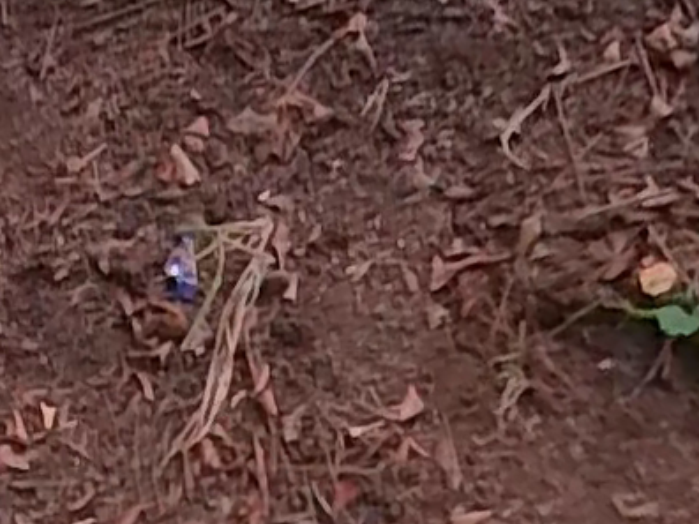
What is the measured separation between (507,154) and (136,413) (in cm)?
32.8

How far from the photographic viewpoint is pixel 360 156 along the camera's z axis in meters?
0.888

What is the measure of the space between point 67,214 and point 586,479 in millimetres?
417

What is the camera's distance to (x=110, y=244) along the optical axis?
0.845 m

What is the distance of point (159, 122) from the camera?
3.007 feet

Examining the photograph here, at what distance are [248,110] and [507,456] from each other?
13.38 inches

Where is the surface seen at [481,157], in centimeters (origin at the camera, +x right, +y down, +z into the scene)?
(9.2, -7.5, 88.2)

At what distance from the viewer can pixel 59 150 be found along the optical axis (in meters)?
0.899

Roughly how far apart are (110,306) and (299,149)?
19.0 cm

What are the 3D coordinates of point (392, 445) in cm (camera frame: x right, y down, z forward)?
(2.7, 12.2, 77.1)

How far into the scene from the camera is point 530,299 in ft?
2.684

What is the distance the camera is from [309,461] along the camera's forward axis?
773mm

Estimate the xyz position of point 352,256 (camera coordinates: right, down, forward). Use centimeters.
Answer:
(-0.1, -0.3, 84.7)

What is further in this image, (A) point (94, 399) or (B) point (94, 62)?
(B) point (94, 62)

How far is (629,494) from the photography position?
761 mm

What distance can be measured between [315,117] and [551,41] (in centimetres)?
18.4

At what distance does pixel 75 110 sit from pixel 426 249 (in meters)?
0.311

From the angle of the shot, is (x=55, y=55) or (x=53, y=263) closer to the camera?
(x=53, y=263)

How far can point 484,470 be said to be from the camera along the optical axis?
76.1cm

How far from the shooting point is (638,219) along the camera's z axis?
2.687 ft
